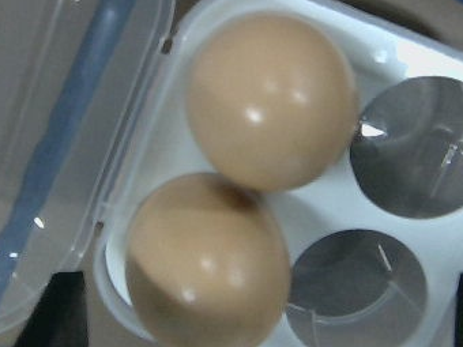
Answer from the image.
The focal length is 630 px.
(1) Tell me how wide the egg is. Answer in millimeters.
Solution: 44 millimetres
